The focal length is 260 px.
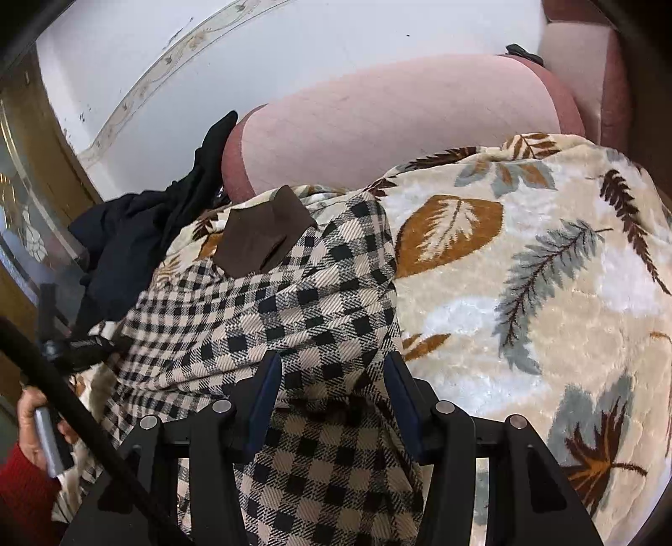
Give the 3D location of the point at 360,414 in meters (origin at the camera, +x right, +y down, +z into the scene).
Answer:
(0.019, 0.084, 0.158)

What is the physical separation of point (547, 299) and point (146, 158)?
1193mm

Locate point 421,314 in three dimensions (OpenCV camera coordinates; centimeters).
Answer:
(7.5, 2.2, 21.0)

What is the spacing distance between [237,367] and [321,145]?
1.305 ft

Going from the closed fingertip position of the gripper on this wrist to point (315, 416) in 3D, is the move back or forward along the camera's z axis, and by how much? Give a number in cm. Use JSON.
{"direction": "forward", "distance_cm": 3.5}

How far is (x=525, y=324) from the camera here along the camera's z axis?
16.3 centimetres

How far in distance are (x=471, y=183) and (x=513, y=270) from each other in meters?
0.178

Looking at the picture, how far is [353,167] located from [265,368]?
411 mm

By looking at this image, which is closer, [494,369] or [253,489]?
[253,489]

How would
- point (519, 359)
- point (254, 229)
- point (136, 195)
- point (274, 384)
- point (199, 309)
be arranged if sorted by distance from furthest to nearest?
point (136, 195)
point (254, 229)
point (199, 309)
point (519, 359)
point (274, 384)

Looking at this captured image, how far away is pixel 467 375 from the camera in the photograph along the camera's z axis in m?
0.160

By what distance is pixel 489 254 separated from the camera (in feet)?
0.730

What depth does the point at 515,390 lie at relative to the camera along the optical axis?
13.6cm

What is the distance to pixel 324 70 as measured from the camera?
50.3 centimetres

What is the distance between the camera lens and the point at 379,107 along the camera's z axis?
0.361 metres

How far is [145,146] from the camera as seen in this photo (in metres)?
0.687

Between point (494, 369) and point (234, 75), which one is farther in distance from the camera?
point (234, 75)

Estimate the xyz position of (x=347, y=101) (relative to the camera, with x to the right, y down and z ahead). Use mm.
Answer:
(27, -334, 373)

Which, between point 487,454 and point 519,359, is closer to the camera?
point 487,454

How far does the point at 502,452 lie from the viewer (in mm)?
56

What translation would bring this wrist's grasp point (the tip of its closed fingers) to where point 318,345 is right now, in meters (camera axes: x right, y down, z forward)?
(-0.009, -0.002, 0.028)

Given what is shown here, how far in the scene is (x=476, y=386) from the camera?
151 millimetres

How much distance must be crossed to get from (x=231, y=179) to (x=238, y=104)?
327 millimetres

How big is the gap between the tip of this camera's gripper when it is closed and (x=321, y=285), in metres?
0.055

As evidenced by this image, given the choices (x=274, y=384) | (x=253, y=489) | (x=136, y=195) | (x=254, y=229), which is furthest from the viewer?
(x=136, y=195)

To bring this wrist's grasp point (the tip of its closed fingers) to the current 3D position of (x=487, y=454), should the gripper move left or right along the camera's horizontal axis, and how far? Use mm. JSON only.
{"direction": "right", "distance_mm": 51}

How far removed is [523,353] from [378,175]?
0.372 meters
